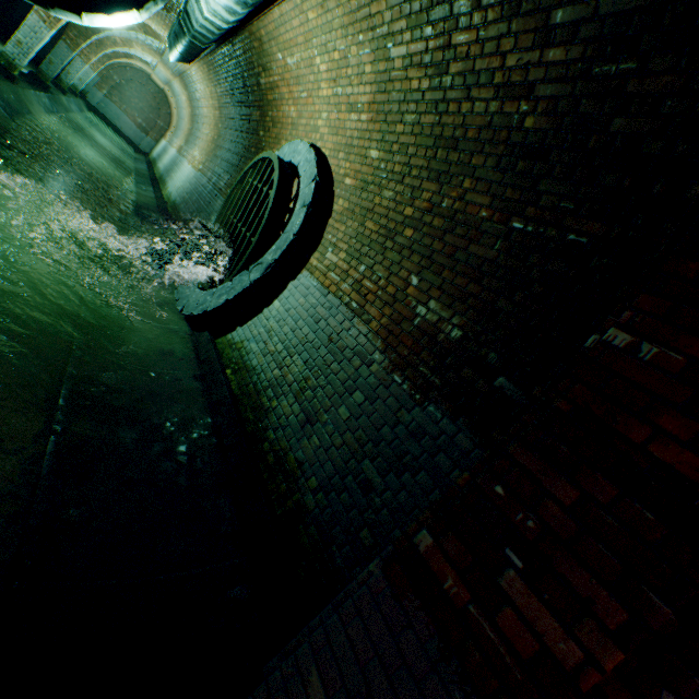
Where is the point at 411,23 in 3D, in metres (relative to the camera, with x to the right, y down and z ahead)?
(0.57, -3.01, 3.22)

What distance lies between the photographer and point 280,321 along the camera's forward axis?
14.3 feet

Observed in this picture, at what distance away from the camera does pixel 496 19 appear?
253cm

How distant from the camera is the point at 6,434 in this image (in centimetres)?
249

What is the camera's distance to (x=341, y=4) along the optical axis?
3.95m

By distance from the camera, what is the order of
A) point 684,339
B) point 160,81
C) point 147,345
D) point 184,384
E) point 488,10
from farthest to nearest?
point 160,81
point 147,345
point 184,384
point 488,10
point 684,339

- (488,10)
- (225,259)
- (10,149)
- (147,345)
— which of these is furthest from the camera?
(10,149)

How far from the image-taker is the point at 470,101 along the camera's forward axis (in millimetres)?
2918

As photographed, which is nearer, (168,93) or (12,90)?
(12,90)

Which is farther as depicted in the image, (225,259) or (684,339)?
(225,259)

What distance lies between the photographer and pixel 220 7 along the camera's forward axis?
165 inches

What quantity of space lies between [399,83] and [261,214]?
249 cm

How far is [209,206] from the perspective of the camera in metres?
8.95

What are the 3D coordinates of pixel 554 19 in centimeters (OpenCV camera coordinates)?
(129, -209, 221)

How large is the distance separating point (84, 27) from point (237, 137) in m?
9.62

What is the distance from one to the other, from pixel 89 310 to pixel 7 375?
1.66m

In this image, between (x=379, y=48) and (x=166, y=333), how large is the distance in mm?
4393

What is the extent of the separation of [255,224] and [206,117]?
11.7 metres

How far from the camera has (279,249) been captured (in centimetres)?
468

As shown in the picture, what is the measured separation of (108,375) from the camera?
11.9 feet

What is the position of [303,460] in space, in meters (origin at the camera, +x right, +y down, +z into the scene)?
(-0.40, 0.96, 3.04)

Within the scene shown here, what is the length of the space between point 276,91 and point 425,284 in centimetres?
595

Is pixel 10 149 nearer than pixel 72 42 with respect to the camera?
Yes
